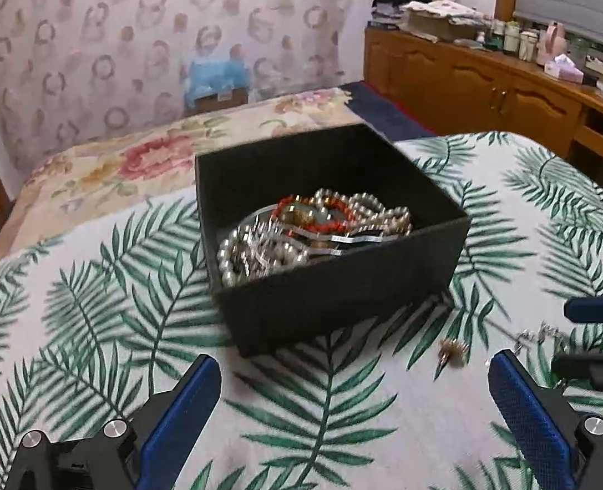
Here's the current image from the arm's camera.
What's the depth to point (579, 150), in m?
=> 0.95 m
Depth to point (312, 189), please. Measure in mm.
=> 257 mm
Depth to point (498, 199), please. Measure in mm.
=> 258 mm
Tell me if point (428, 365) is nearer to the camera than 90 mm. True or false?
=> False
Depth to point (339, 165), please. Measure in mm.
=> 252 mm
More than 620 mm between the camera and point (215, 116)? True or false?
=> True
